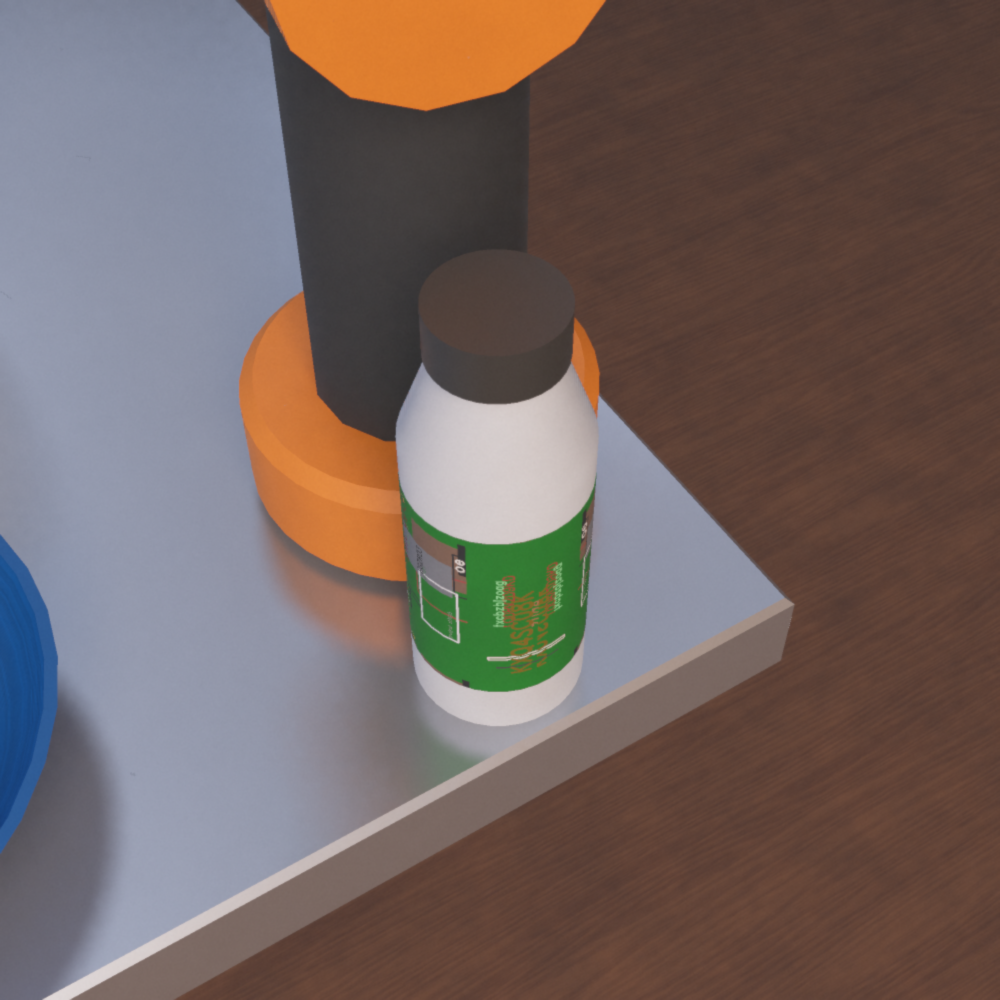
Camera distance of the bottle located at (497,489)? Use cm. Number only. 30.4
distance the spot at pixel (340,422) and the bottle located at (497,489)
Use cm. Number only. 9.3
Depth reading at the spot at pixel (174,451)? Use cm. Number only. 42.6
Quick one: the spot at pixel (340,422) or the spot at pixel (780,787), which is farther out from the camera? spot at pixel (780,787)
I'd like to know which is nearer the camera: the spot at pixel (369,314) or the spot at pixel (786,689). spot at pixel (369,314)
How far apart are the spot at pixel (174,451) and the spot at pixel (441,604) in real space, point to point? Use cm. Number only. 12.4
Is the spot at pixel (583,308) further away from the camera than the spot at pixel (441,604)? yes
